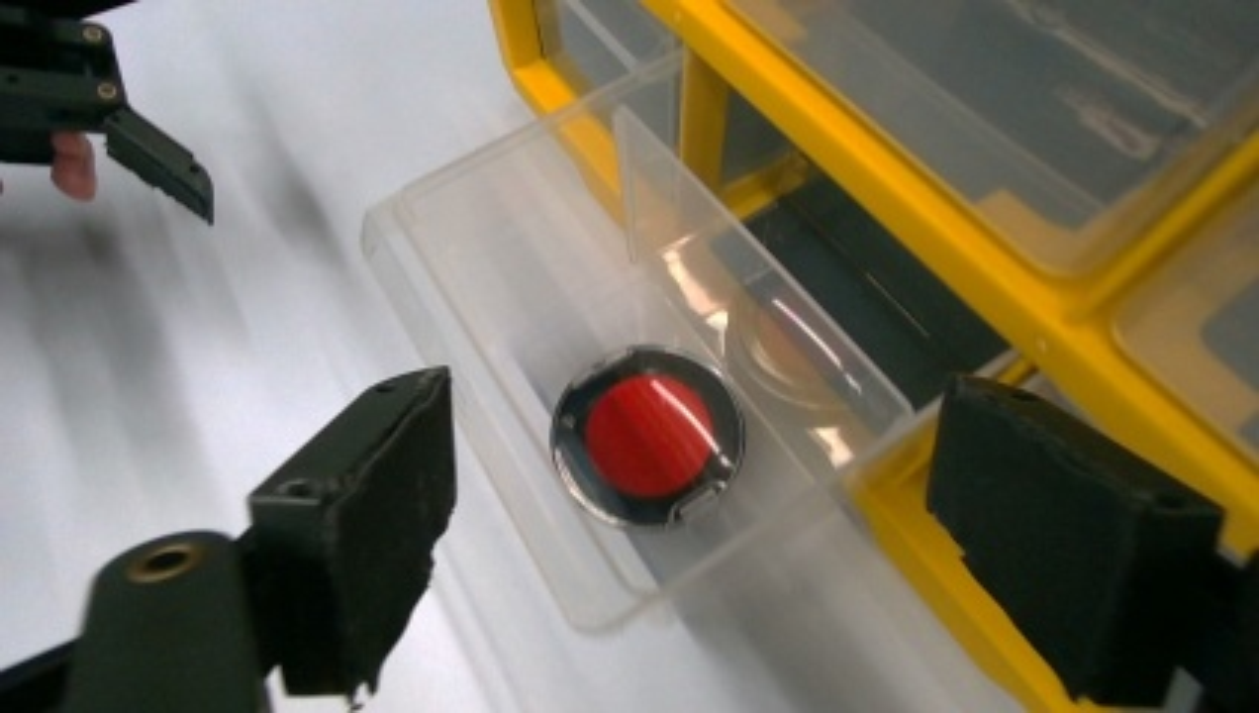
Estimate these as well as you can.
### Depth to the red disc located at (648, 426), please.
Approx. 0.207 metres

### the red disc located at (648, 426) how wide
Approx. 0.039 metres

